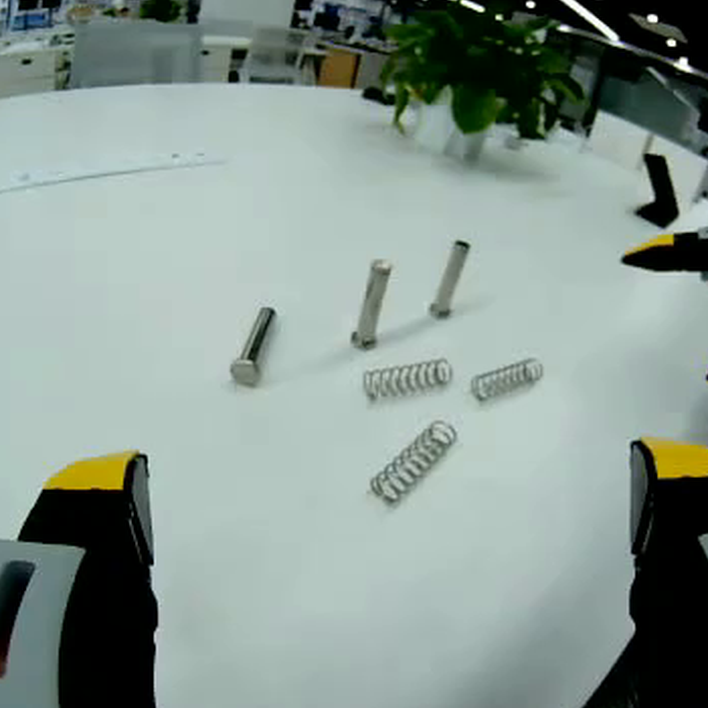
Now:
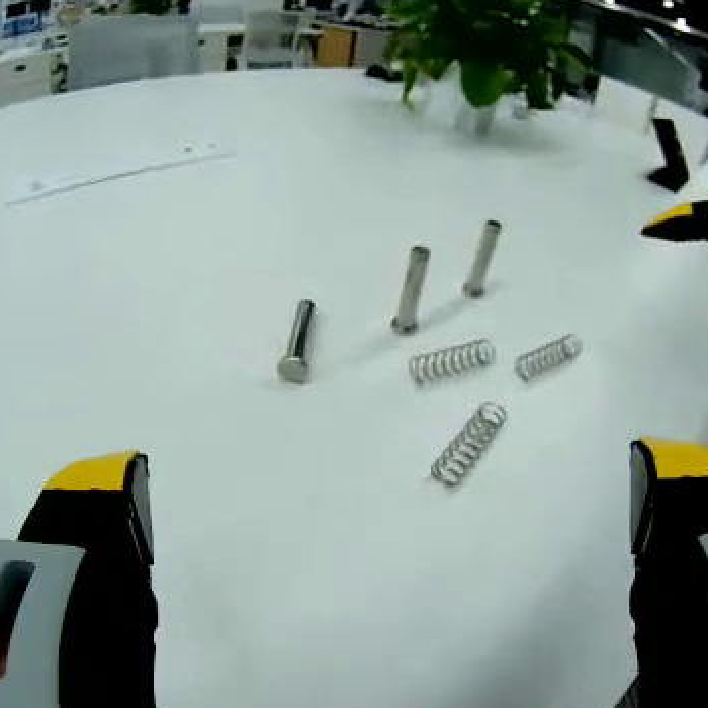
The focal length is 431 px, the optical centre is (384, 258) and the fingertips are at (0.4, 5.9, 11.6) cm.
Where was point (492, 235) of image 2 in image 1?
[460, 256]
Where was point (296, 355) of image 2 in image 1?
[249, 358]
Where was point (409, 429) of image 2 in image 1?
[356, 443]
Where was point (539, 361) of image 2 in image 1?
[497, 382]
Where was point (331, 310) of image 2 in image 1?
[290, 318]
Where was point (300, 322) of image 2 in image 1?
[258, 328]
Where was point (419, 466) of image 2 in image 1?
[362, 480]
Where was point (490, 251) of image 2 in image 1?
[458, 272]
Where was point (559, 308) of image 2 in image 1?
[527, 332]
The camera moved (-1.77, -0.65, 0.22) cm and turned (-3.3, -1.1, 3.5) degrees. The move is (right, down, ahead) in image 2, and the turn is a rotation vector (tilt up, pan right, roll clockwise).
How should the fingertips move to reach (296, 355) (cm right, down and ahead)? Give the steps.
In image 1: (249, 358)
Lens distortion: too large to triangulate
Estimated depth ~ 22.4 cm
Right of the camera ~ -4.7 cm
Down from the camera ~ 5.2 cm
From the fingertips = (right, down, depth) - fingertips = (-4.7, 5.2, 22.4) - (0.4, 5.9, 11.6) = (-5.1, -0.7, 10.8) cm
Would closing now pinch that exact spot? no
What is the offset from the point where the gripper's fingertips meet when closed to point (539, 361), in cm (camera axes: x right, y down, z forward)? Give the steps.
In image 1: (497, 382)
Lens distortion: too large to triangulate
Estimated depth ~ 25.4 cm
Right of the camera ~ 9.8 cm
Down from the camera ~ 6.5 cm
From the fingertips = (right, down, depth) - fingertips = (9.8, 6.5, 25.4) - (0.4, 5.9, 11.6) = (9.4, 0.6, 13.8) cm
Would closing now pinch that exact spot? no
